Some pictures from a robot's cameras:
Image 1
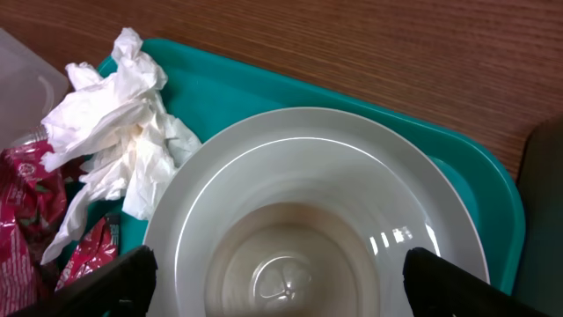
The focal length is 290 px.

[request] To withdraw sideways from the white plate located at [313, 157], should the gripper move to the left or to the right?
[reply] left
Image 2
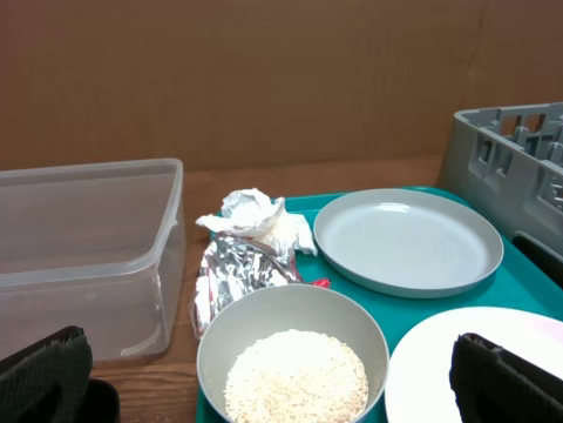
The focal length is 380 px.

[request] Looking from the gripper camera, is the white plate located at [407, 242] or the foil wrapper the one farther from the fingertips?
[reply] white plate
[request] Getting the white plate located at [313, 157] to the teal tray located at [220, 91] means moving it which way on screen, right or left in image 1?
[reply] left
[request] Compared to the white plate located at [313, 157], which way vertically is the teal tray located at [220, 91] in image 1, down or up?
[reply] up
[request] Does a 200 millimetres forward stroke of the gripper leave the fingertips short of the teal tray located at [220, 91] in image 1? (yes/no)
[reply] no
